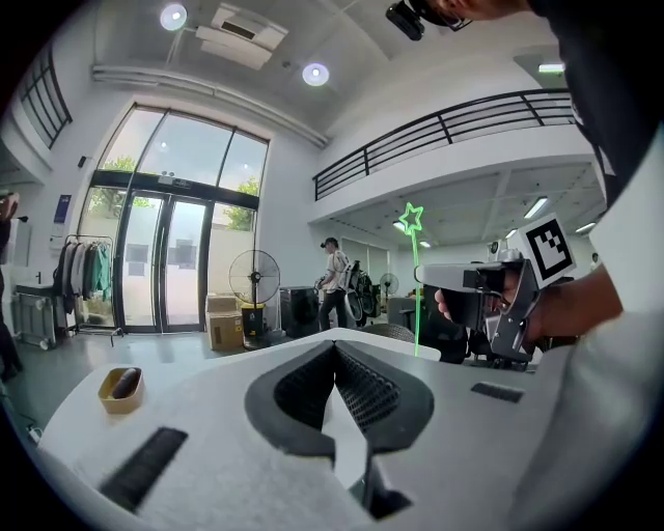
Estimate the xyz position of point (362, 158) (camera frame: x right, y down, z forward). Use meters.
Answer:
(0.642, -2.250, 2.930)

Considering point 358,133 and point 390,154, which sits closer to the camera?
point 390,154

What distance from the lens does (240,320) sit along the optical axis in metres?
2.090

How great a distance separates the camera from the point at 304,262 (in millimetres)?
3698

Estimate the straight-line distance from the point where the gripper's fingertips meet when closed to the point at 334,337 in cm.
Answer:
80.9

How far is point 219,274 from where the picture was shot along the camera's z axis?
103.51 inches

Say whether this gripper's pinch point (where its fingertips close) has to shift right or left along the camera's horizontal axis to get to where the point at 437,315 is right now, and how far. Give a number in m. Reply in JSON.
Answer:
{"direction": "right", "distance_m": 1.115}

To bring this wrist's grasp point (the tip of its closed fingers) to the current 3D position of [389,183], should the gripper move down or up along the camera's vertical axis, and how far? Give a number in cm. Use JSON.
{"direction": "up", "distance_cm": 140.5}

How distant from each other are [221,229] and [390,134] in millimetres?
3802

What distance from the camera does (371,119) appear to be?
277.0 centimetres

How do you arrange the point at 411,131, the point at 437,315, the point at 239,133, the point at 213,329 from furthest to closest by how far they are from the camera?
the point at 239,133 → the point at 411,131 → the point at 213,329 → the point at 437,315

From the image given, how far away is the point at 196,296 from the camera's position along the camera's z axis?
230.1 centimetres

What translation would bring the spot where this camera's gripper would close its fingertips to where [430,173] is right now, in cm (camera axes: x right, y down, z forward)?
(143.0, -138.4, 179.2)

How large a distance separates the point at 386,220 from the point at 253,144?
3994mm

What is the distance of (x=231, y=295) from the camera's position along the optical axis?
2.754 m

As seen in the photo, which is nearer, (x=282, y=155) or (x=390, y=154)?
(x=390, y=154)

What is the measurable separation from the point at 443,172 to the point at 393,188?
0.800m

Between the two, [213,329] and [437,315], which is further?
[213,329]

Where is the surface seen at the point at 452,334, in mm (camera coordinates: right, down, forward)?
(1217, 716, 1275)

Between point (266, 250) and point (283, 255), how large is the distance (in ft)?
1.352

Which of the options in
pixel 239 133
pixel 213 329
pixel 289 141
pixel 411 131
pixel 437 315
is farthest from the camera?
pixel 289 141

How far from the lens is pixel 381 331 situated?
1170 mm

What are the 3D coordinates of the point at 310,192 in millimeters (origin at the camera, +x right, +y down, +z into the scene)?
(-566, -1877, 3875)

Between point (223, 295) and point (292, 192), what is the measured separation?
8.974 ft

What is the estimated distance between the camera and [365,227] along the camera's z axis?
4.919 meters

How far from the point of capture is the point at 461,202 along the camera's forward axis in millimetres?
2634

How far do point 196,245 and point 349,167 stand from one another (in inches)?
138.94
